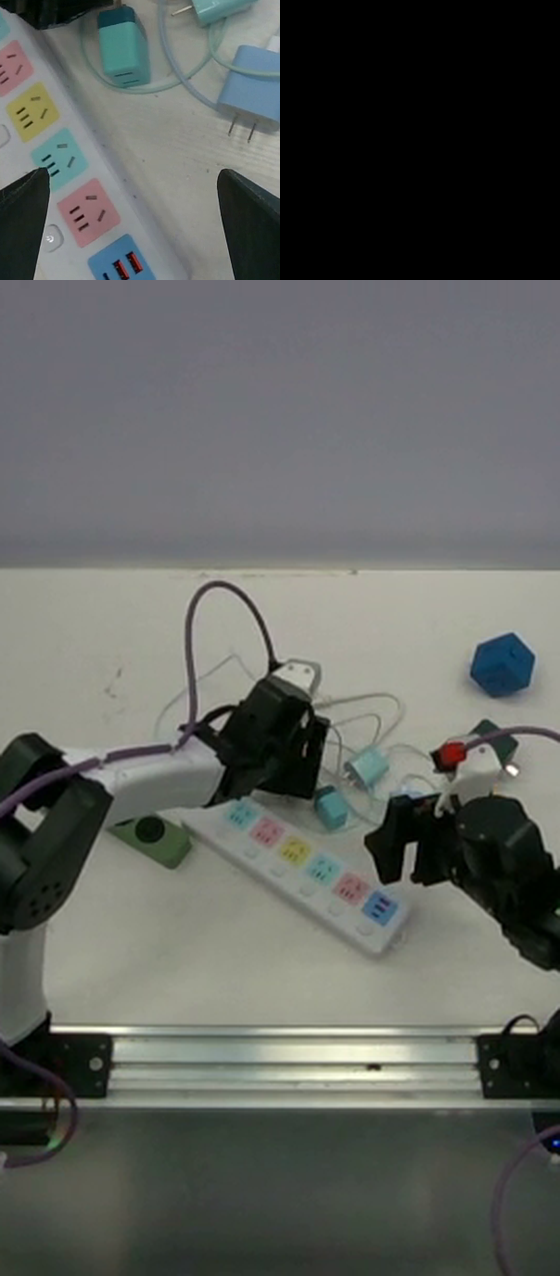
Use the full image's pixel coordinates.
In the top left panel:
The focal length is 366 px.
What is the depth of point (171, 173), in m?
0.255
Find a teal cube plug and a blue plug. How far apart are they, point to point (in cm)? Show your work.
Teal cube plug: pixel (124, 46), depth ≈ 23.8 cm
Blue plug: pixel (259, 87), depth ≈ 22.0 cm
Offset in the image plane ≈ 8.7 cm
Depth offset = 23.8 - 22.0 = 1.8 cm
Total distance = √(offset in the image plane² + depth offset²) = √(8.7² + 1.8²) = 8.9 cm
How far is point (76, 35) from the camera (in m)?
0.295
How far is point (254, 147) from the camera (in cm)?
24.2
